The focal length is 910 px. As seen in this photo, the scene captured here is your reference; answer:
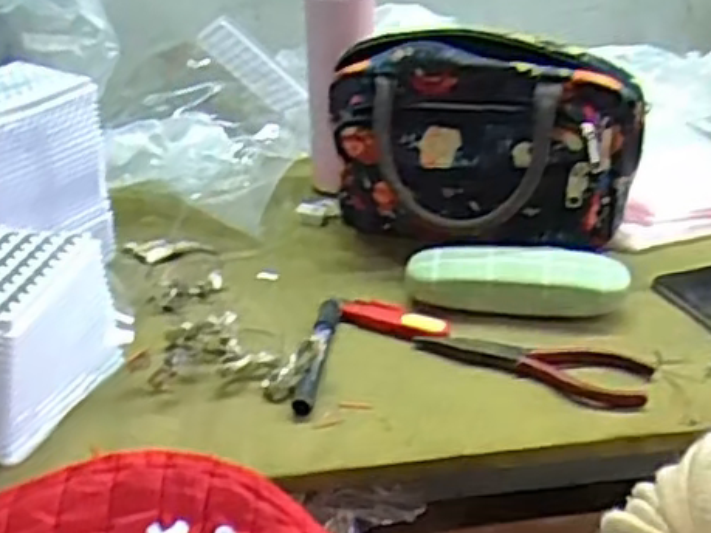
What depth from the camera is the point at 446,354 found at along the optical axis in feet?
2.09

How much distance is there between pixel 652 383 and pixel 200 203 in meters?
0.45

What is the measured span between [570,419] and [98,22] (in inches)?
21.50

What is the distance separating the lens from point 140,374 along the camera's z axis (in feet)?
1.97

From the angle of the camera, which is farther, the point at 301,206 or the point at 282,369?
the point at 301,206

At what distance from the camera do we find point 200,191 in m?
0.86

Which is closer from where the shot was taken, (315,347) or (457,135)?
(315,347)

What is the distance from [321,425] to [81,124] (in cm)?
34.2

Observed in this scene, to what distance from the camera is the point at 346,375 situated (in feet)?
2.04

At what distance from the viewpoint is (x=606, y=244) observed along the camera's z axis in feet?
2.61

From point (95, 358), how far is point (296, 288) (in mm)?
200

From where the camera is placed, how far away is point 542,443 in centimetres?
55.5

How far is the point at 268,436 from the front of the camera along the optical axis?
55.9cm

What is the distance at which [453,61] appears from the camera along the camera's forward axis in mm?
734

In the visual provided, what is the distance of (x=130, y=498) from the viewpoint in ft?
1.67

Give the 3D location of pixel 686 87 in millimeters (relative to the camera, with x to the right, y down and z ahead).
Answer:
(342, -185, 998)

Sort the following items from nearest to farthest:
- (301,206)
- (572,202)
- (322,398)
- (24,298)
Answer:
(24,298), (322,398), (572,202), (301,206)

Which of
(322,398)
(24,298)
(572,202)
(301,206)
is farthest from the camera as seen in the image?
(301,206)

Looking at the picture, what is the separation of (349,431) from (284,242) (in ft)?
0.93

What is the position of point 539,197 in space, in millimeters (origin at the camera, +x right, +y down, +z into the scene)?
(142, -53, 733)

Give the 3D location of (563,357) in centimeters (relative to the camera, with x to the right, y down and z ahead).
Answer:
(13.9, 6.2, 63.2)

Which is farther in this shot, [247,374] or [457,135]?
[457,135]

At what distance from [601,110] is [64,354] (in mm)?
439
